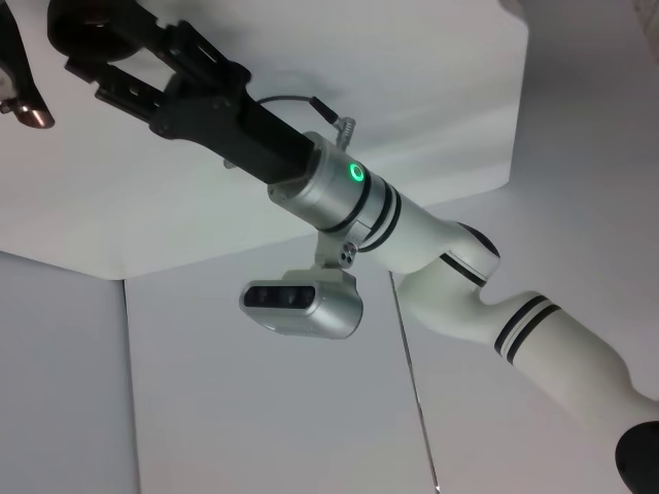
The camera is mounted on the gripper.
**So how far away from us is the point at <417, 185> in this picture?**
approx. 30.4 inches

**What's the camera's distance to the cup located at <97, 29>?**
approx. 14.3 inches

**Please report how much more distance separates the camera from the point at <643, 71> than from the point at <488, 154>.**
approx. 4.4 inches

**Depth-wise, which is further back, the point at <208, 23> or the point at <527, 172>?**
the point at <527, 172>

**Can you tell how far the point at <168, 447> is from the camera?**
approx. 34.4 inches

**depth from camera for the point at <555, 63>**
approx. 33.6 inches

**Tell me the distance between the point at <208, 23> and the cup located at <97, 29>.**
approx. 2.8 inches

